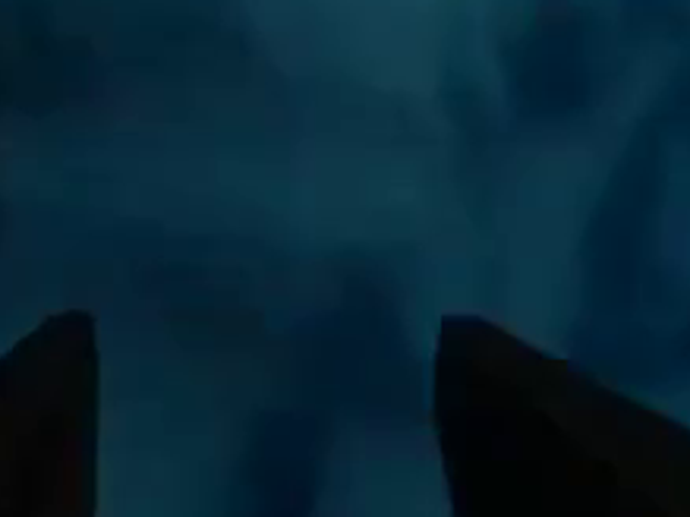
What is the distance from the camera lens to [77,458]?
0.087 meters

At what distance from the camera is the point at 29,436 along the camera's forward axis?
7.3cm

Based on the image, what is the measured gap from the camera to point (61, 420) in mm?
80

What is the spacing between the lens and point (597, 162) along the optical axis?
241 mm

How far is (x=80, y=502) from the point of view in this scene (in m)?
0.090

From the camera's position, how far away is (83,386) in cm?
8.9

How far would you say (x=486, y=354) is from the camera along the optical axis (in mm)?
98
